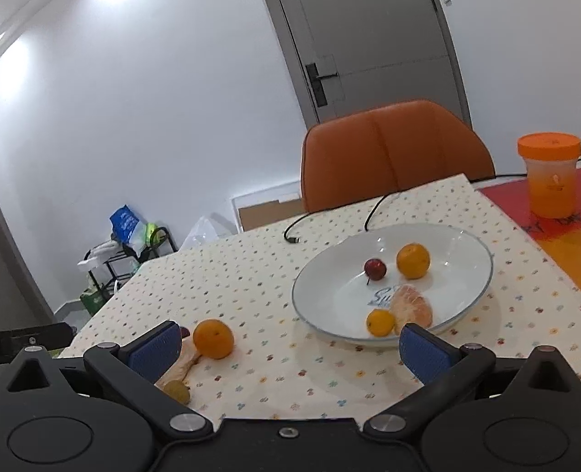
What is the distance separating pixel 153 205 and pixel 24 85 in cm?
146.5

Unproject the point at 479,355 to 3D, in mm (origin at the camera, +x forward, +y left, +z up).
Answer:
(79, -52, -32)

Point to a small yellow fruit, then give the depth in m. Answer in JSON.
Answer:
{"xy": [381, 322], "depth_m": 0.292}

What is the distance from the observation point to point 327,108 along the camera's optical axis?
1696 mm

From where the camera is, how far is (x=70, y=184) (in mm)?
2041

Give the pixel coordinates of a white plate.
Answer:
(469, 289)

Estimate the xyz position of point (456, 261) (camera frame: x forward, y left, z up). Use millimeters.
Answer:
(343, -182, -27)

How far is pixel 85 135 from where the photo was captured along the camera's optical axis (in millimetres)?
1890

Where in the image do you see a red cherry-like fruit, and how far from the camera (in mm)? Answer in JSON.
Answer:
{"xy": [375, 268], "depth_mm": 377}

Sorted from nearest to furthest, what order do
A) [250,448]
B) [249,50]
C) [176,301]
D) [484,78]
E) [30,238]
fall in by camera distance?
[250,448] < [176,301] < [484,78] < [249,50] < [30,238]

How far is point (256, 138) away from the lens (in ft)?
5.956

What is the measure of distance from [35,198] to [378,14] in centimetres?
267.8

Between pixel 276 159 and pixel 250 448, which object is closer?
pixel 250 448

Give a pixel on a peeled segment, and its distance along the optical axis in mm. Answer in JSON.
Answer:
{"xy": [414, 306], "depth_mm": 288}

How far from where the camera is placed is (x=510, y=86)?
1071 mm

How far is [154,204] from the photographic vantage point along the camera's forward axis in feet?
6.659

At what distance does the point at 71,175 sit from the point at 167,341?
2.450 metres

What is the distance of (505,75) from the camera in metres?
1.068

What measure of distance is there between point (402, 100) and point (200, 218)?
4.440ft

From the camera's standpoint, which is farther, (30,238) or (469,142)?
(30,238)

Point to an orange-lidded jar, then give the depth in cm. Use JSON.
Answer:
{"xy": [550, 175], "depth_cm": 35.7}

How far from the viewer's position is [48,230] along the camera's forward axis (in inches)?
87.30
